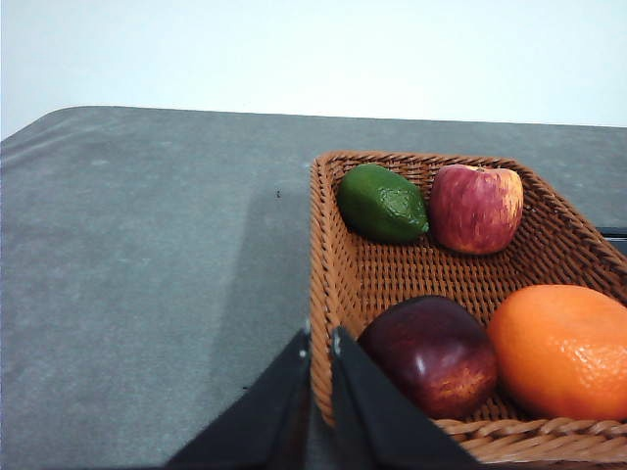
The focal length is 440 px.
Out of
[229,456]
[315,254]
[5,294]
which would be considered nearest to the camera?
[229,456]

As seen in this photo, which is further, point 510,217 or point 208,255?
point 208,255

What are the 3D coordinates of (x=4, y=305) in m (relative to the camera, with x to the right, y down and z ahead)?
(-0.222, 0.049, 0.308)

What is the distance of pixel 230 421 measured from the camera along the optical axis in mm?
80

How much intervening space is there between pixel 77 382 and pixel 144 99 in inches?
21.52

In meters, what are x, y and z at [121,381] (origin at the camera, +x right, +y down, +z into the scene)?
(-0.118, 0.085, 0.260)

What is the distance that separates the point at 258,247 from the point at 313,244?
0.119 m

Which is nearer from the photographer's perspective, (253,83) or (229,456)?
(229,456)

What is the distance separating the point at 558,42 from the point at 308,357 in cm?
72.9

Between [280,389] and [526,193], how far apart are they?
13.57 inches

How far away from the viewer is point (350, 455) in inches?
3.62

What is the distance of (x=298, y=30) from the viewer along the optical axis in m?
0.647

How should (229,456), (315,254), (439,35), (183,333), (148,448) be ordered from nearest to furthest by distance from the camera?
(229,456) → (148,448) → (315,254) → (183,333) → (439,35)

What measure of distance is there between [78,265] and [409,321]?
10.73 inches

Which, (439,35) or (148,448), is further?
(439,35)

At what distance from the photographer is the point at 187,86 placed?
686 millimetres

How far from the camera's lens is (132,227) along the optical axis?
0.402 metres

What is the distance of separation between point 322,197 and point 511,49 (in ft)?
1.649

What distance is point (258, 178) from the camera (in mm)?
506

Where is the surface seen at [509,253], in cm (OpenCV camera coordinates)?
(15.2, 1.6, 37.0)

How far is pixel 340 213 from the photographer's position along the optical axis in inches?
15.07

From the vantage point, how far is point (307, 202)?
0.461 m

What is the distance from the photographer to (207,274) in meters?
0.350
